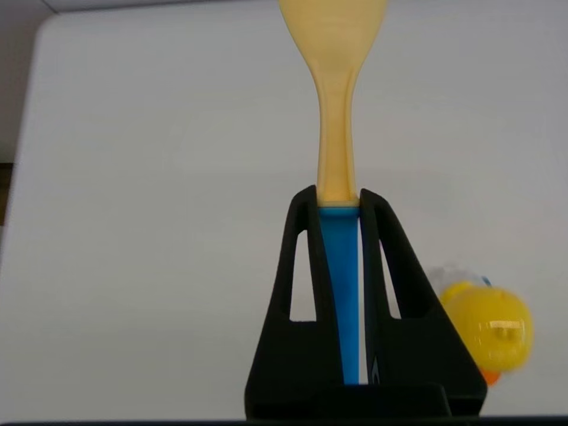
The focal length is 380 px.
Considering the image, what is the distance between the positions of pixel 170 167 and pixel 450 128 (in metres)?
0.280

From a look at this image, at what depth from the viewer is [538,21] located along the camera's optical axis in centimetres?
36.0

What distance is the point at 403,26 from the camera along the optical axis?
0.385 meters

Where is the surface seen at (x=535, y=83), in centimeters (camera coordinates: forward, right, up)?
(34.7, 24.1, 12.4)

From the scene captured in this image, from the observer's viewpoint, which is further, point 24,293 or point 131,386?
point 24,293

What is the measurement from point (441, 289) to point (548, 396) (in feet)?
0.400

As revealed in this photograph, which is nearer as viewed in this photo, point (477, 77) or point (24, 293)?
point (477, 77)

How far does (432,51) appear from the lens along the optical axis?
373 mm

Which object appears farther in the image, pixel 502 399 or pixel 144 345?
pixel 144 345

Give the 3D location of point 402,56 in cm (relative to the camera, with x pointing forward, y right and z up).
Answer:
(37.8, 12.0, 15.8)

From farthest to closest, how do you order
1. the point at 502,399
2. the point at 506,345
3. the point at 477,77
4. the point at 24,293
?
the point at 24,293, the point at 477,77, the point at 502,399, the point at 506,345

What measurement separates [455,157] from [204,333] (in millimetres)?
284

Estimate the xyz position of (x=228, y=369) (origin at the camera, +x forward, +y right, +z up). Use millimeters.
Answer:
(343, -49, -140)

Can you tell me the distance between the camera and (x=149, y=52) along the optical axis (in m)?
0.434

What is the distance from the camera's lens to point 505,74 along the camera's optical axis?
1.162 feet

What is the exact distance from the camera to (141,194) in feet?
1.304

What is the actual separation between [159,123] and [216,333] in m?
0.223

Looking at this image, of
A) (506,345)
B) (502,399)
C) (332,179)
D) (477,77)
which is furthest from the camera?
(477,77)

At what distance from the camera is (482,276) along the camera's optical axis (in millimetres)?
319

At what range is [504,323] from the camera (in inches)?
8.41

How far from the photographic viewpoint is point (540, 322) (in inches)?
11.90

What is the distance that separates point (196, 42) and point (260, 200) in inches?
7.70

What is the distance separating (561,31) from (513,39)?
0.046 metres
